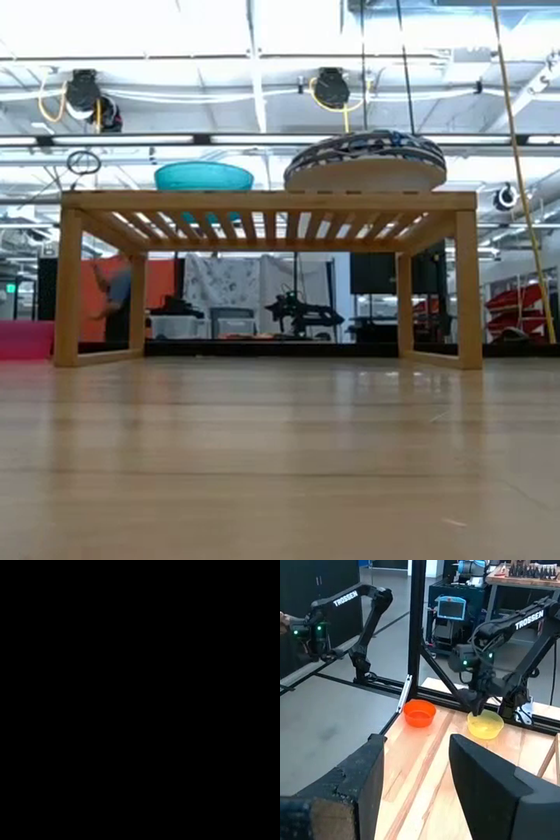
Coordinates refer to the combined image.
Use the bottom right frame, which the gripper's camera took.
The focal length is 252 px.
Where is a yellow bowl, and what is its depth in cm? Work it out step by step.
Location: (484, 725)
Opposite edges: (467, 724), (503, 724)
Span in the image = 503 - 467 = 36 px
True span: about 12.1 cm
Depth = focal length * true span / span in the image = 252 * 12.1 / 36 = 84.7 cm
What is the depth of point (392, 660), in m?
2.998
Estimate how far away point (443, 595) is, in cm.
260.2
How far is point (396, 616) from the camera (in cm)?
425.1
